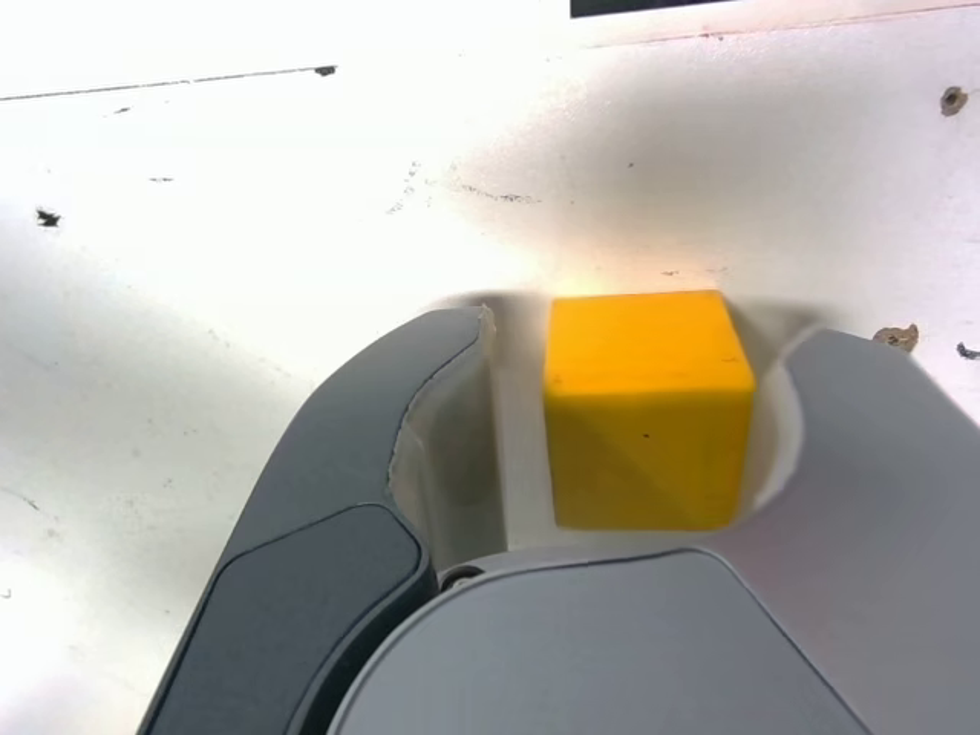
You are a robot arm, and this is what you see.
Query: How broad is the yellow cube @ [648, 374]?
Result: 3.8cm
